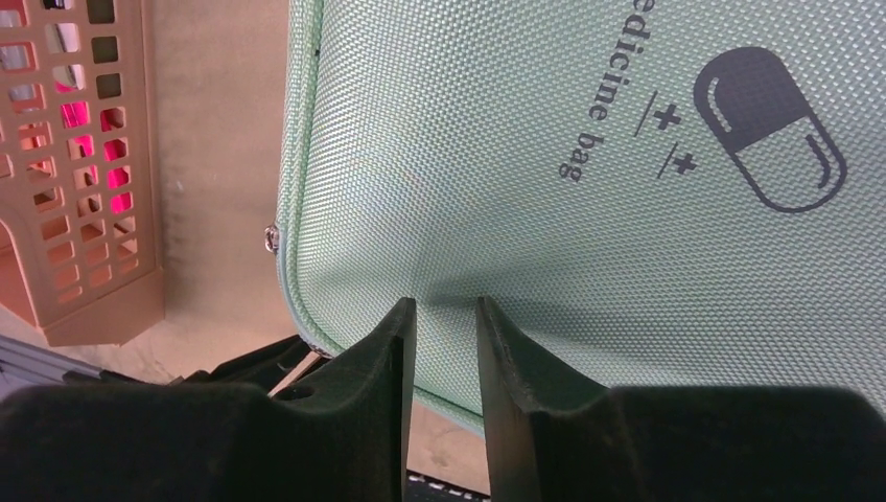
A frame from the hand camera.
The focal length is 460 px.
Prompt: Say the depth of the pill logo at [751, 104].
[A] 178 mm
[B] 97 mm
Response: B

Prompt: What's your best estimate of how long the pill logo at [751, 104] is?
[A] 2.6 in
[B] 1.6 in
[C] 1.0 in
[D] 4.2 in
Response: B

